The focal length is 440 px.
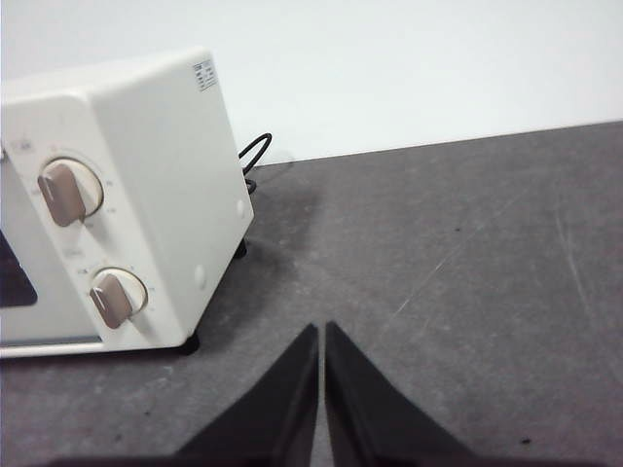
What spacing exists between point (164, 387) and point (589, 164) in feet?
1.708

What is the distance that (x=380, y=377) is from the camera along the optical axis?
0.297 feet

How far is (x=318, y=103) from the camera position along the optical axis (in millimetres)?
673

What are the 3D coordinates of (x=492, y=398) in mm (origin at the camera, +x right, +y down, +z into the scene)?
(104, 100, 265)

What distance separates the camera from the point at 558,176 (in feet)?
1.689

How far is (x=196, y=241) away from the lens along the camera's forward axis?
335 millimetres

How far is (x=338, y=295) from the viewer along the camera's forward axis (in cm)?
38.2

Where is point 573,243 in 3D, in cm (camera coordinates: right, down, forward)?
(22.5, 1.0, 39.0)

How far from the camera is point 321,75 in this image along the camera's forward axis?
2.142 feet

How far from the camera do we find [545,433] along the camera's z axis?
0.239 metres

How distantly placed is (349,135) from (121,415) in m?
0.515

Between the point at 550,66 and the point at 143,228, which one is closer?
the point at 143,228

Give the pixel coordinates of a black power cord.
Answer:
(265, 146)

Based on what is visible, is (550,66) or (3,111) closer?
(3,111)

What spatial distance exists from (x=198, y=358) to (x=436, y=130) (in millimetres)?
506

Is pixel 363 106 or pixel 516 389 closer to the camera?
pixel 516 389

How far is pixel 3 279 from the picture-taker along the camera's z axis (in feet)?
0.979

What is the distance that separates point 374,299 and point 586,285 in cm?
16.2
